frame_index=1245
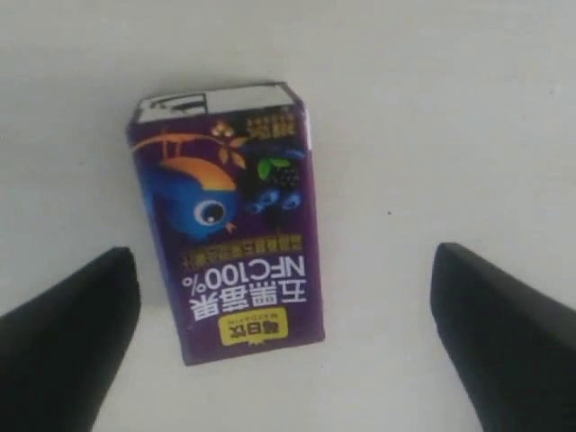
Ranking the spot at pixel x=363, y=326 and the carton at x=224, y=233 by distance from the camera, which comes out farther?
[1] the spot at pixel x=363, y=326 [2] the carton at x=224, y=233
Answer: [1]
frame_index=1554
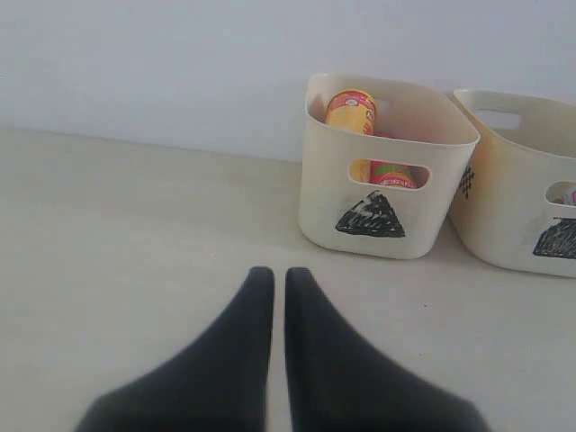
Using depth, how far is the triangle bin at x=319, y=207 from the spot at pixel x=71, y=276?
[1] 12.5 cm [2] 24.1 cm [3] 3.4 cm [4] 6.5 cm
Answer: [2]
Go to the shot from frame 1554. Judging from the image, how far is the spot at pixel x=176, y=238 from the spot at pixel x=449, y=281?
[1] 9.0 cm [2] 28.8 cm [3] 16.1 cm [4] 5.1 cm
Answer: [2]
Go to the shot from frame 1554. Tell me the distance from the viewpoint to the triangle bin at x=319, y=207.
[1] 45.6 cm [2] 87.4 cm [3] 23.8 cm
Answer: [1]
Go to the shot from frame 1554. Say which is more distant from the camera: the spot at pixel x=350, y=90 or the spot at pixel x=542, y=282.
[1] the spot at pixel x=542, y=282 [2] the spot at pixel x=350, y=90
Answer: [2]
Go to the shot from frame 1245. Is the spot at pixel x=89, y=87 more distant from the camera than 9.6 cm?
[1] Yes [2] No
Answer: [1]
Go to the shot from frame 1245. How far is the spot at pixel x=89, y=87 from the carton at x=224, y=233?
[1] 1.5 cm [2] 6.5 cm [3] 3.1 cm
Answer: [2]
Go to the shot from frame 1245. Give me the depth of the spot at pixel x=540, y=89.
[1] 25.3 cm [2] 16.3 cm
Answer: [2]
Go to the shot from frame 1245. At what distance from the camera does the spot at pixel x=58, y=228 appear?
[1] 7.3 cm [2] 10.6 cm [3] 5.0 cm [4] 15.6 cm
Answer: [4]
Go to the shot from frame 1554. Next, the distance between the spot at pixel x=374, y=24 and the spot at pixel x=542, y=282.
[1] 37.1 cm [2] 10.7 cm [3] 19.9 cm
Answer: [1]
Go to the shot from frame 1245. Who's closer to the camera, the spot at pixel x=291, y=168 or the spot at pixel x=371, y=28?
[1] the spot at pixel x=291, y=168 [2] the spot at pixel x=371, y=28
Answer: [1]
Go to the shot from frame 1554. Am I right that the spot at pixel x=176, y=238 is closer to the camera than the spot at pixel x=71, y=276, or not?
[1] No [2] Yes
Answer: [1]
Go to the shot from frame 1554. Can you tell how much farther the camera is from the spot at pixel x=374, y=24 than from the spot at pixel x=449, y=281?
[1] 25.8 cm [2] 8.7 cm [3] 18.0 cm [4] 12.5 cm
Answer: [4]
